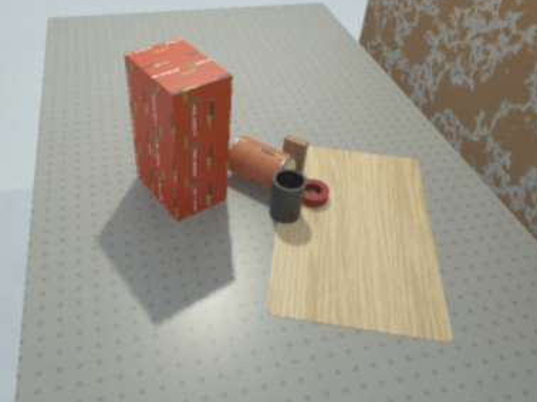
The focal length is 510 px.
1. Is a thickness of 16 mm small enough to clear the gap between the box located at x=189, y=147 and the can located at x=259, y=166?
yes
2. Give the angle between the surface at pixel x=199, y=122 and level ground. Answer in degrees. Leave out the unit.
90
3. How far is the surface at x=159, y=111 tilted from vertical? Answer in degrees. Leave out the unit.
0
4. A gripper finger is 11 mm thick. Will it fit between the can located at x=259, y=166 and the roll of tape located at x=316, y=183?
yes
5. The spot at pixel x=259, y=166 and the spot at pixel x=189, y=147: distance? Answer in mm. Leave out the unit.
167
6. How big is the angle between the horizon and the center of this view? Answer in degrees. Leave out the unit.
43
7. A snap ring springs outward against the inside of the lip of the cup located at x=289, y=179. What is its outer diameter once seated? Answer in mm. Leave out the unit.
48
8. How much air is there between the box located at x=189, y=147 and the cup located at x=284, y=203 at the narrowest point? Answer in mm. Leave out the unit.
79
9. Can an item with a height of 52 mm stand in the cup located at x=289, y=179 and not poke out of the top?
yes
